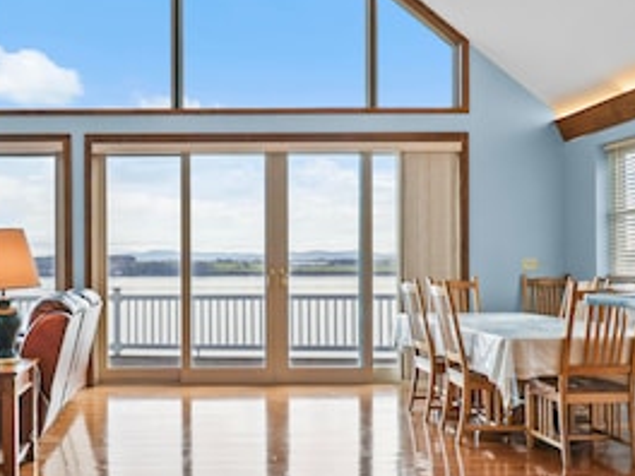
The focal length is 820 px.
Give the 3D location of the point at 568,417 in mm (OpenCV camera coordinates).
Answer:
(1327, 973, 4608)

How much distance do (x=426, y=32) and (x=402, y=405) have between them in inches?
135

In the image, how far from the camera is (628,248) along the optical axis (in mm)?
6988

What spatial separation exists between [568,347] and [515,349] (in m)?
0.28

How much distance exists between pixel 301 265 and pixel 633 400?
3401mm

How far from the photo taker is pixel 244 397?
6.58 metres

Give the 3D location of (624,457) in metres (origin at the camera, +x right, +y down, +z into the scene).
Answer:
(1.68, 1.24, 4.80)

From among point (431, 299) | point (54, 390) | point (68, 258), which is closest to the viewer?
point (54, 390)

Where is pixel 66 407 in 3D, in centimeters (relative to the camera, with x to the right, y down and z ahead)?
(-193, 130, 599)

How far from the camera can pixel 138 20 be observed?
7.29 meters

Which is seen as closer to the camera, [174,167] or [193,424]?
[193,424]

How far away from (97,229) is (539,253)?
13.2 ft

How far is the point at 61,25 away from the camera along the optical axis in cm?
718

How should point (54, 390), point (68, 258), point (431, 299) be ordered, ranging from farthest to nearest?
point (68, 258) → point (431, 299) → point (54, 390)

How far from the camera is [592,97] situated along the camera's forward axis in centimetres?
715

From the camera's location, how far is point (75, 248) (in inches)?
279

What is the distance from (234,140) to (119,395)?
2466 mm

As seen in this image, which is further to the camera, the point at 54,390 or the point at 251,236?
the point at 251,236

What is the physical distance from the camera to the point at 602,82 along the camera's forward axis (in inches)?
270

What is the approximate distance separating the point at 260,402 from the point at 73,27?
147 inches

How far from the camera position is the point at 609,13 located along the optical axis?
5.87 meters

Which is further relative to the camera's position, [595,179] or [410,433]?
[595,179]

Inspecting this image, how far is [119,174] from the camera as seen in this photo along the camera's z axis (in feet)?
24.0
